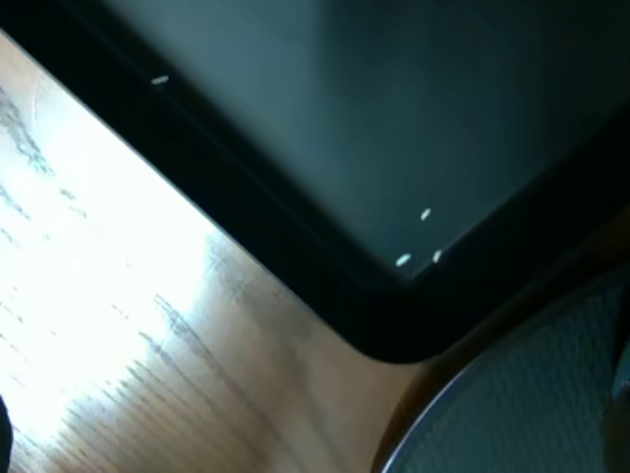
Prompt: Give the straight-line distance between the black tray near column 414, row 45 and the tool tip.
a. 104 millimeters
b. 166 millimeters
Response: b

